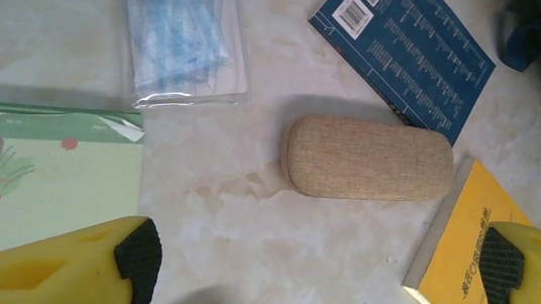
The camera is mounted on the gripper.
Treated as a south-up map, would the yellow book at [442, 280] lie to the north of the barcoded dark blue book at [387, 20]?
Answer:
Yes
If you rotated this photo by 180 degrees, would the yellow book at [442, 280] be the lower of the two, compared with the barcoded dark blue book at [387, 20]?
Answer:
No
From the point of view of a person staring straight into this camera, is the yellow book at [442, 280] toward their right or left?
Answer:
Left
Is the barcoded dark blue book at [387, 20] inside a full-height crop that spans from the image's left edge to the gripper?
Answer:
No
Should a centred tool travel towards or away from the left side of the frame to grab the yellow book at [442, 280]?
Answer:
Away from
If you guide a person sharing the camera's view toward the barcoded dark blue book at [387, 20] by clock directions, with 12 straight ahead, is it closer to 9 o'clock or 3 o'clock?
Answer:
3 o'clock
